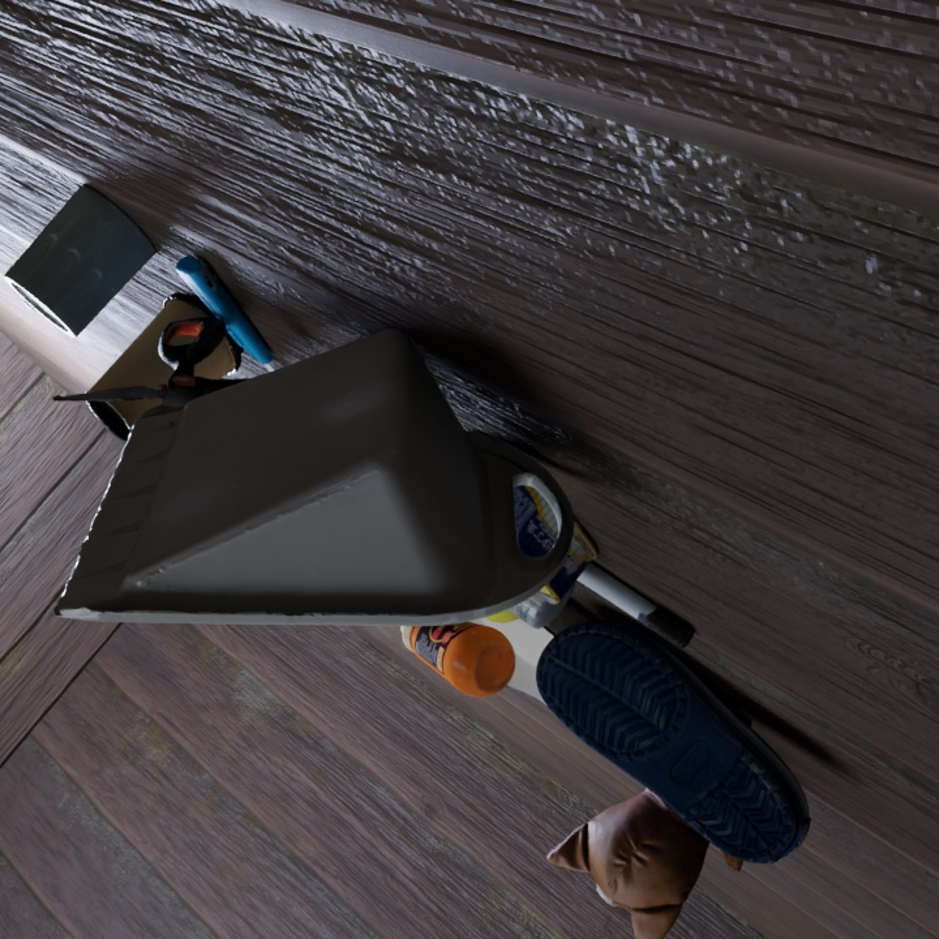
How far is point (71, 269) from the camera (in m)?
0.999
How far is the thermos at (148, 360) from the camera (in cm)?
109.1
